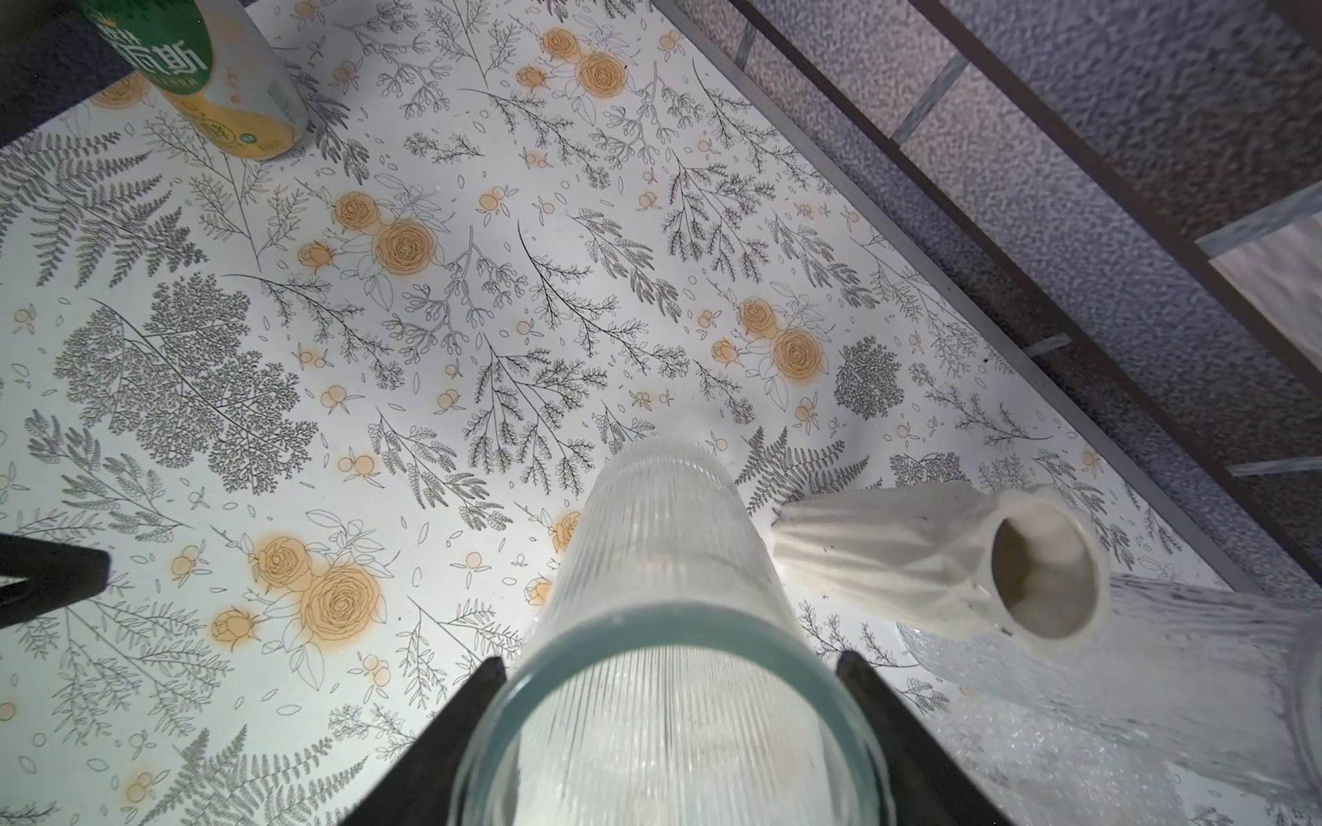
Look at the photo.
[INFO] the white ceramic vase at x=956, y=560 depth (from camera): 163 millimetres
